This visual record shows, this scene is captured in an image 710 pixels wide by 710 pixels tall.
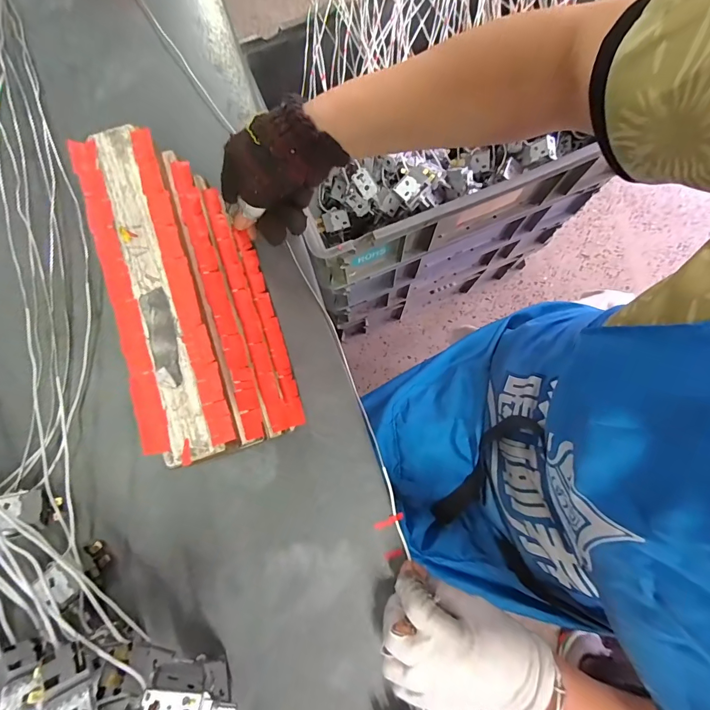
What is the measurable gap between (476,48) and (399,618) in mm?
429

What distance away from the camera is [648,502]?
0.210 metres

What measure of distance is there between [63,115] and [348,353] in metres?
0.775

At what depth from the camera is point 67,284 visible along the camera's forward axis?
15.30 inches

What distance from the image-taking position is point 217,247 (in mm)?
336

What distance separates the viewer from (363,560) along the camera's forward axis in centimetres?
34.0

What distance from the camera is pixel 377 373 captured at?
1074 mm

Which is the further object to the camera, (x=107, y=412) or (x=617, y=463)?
(x=107, y=412)

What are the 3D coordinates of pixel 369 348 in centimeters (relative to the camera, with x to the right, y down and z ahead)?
(4.2, -1.9, 108.6)

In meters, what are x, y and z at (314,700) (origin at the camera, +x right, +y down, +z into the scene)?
(-0.033, 0.286, 0.315)

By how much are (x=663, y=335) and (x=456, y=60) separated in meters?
0.236

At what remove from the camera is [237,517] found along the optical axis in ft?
1.144

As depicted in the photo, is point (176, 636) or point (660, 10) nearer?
point (660, 10)

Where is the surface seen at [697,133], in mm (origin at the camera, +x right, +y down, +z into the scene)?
(188, -121, 209)

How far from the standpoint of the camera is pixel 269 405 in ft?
1.027

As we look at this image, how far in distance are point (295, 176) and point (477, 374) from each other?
291mm

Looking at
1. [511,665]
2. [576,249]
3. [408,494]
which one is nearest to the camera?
[511,665]

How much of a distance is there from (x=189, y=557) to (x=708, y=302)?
413 mm

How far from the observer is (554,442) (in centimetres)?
30.5

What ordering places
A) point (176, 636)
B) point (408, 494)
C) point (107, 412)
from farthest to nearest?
point (408, 494), point (107, 412), point (176, 636)

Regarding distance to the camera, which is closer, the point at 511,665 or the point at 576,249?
the point at 511,665

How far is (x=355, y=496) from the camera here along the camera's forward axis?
35.0 centimetres

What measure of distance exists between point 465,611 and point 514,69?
41.0cm
